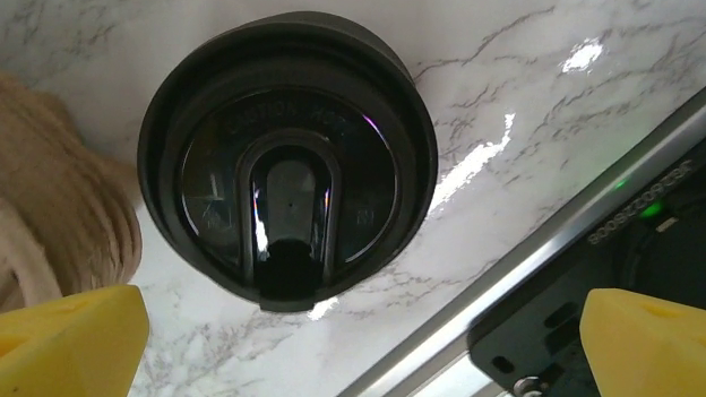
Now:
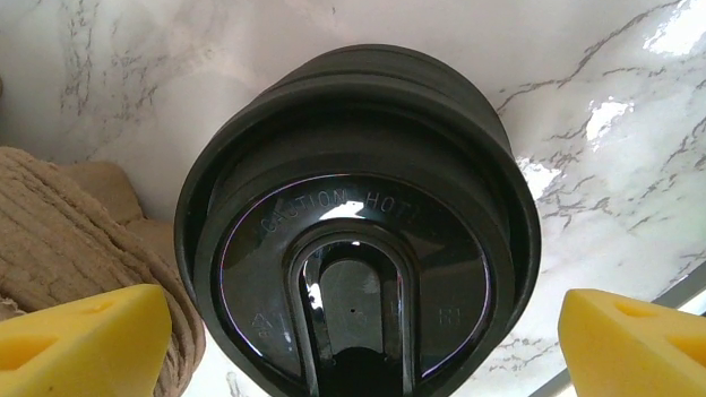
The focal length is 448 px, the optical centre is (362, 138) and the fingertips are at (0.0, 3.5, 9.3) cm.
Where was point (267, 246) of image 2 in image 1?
[226, 145]
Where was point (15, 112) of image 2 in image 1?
out of view
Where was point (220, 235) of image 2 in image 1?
[189, 132]
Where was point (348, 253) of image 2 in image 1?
[293, 156]
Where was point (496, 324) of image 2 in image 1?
[399, 226]
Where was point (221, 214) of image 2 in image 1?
[193, 113]
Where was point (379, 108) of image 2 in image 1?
[328, 48]
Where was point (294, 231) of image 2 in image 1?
[251, 134]
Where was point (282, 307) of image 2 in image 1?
[231, 199]
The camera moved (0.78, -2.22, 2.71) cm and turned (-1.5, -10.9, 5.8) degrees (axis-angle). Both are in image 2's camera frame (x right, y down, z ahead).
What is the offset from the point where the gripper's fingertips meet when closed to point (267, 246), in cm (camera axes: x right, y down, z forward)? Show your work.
Match in image 1: (226, 145)
Lens distortion: small
Without the rotation = (226, 145) rotated by (1.5, 10.9, -5.8) degrees = (316, 142)
Parallax in y = 142 - 246 = -104 px
Pixels from centre = 142 - 138 = 4 px
Depth = (focal length * move down - pixels from centre * move ahead) / parallax = (448 * (-2.22) - 4 * 2.71) / (-104) = (-994.56 - 10.84) / (-104) = -1005.4 / (-104) = 9.7 cm
Right of the camera = (x - centre x) * depth / focal length = (267 - 362) * 9.7 / 448 = -2.1 cm
Down from the camera = (y - centre y) * depth / focal length = (246 - 138) * 9.7 / 448 = 2.3 cm
From the fingertips = (right, down, depth) - fingertips = (-2.1, 2.3, 9.7) - (0.0, 3.5, 9.3) = (-2.1, -1.2, 0.4) cm
Between the fingers? maybe
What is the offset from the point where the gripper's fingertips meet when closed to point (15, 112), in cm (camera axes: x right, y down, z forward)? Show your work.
Match in image 1: out of view, so can't triangulate
Estimated depth: about 18.4 cm
Right of the camera: about -14.4 cm
Down from the camera: about -1.1 cm
From the fingertips = (right, down, depth) - fingertips = (-14.4, -1.1, 18.4) - (0.0, 3.5, 9.3) = (-14.4, -4.6, 9.1) cm
Between the fingers? no
